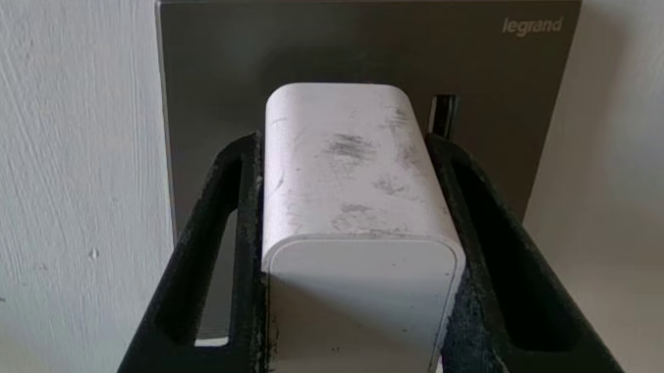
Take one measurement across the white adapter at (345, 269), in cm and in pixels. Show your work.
Physical size ≈ 2.9 cm
Edge pixels: (263, 269), (463, 269)
Size in pixels = 463 - 263 = 200 px
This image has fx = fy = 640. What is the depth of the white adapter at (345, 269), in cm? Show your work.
Depth = focal length · physical size / size in pixels = 640 · 2.9 / 200 = 9.3 cm
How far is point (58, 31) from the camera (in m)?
0.128
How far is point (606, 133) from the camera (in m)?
0.153
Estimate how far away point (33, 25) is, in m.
0.127
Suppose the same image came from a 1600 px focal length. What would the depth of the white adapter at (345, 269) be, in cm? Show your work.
Depth = focal length · physical size / size in pixels = 1600 · 2.9 / 200 = 23.2 cm
